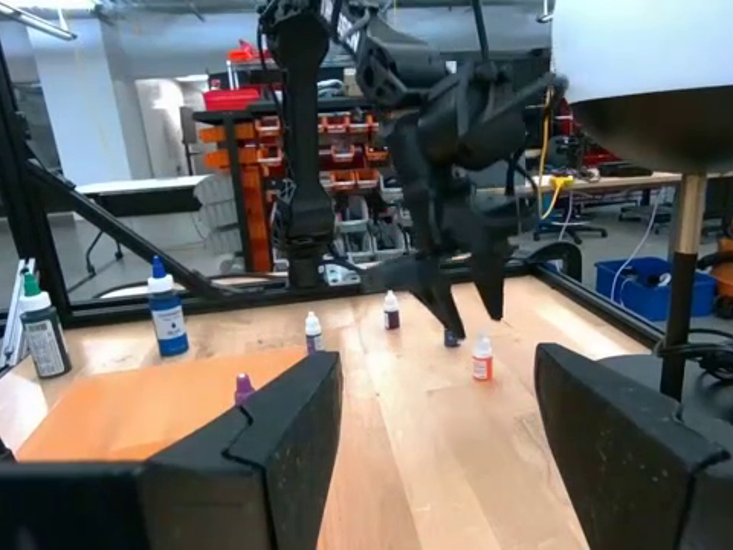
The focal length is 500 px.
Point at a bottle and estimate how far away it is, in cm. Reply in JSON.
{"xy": [40, 315], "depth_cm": 54.1}
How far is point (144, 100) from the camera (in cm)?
449.4
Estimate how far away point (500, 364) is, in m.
0.523
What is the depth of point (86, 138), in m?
4.466
